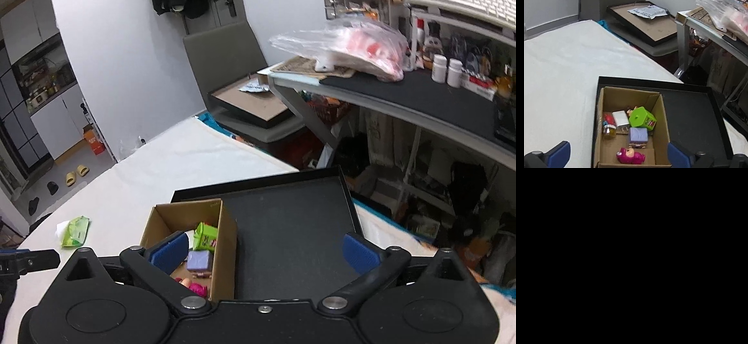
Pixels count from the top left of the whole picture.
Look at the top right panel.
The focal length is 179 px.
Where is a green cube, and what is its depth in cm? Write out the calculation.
Location: (642, 120)
Endpoints: (629, 115), (656, 121)
Apparent span = sqrt((656 - 629)**2 + (121 - 115)**2) = 28 px
True span ~ 7.2 cm
Depth = focal length * true span / apparent span = 179 * 7.2 / 28 = 46.0 cm
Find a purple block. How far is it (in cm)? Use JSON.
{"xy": [639, 135], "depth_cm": 42.0}
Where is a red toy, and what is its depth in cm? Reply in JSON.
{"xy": [608, 118], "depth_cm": 45.0}
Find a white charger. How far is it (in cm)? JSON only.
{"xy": [621, 117], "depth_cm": 46.7}
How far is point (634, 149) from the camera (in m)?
0.433
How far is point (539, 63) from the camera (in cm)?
61.2
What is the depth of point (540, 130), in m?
0.438
